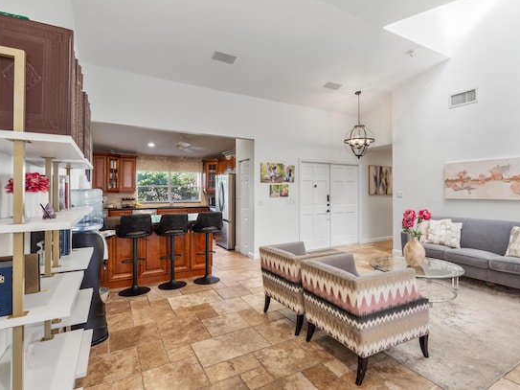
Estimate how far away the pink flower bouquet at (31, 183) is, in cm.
126.4
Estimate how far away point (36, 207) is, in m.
1.301
